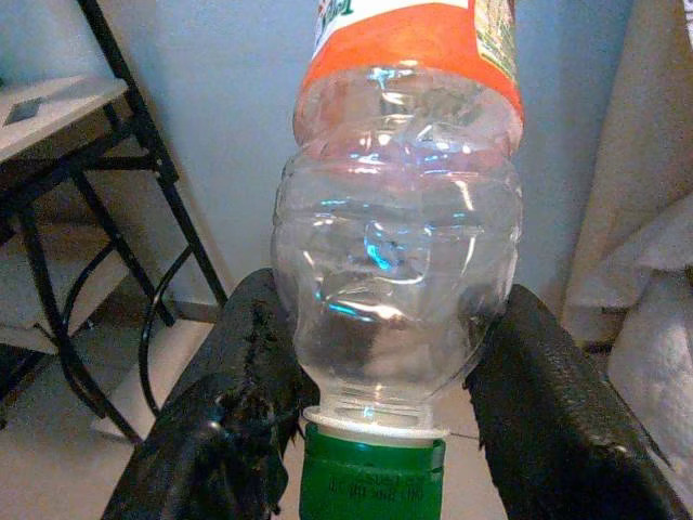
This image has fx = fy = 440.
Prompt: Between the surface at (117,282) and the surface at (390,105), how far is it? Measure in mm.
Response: 1007

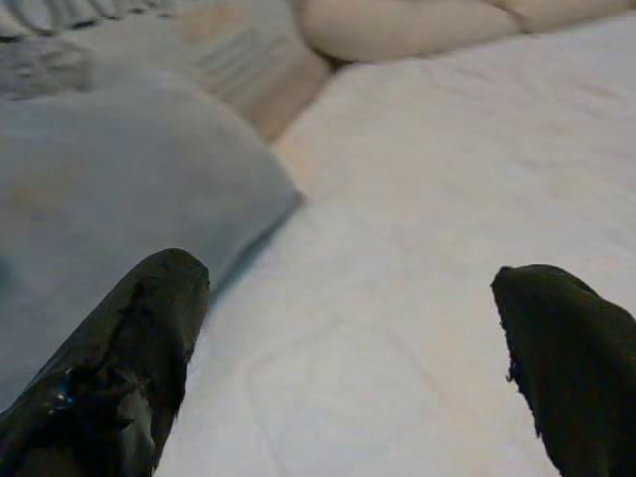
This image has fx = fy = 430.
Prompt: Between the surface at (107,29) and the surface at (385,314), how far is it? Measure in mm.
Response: 465

